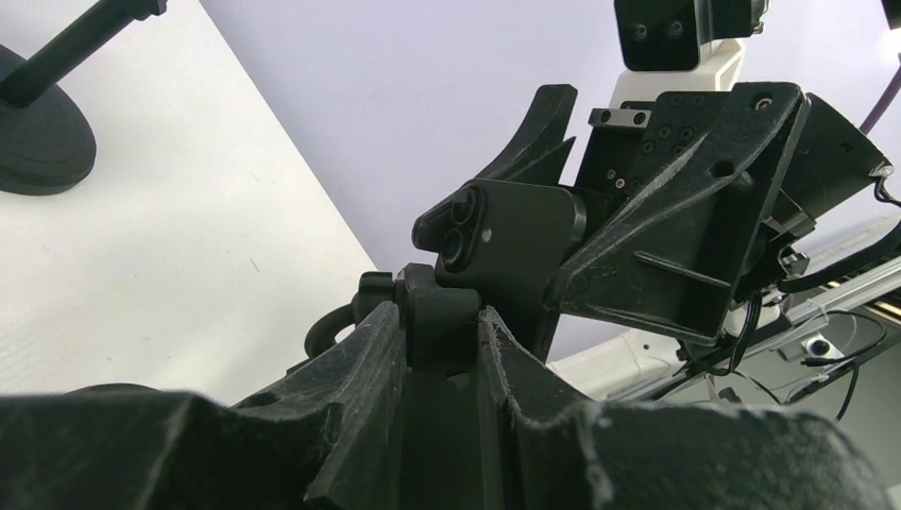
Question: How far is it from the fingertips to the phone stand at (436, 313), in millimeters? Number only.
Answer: 9

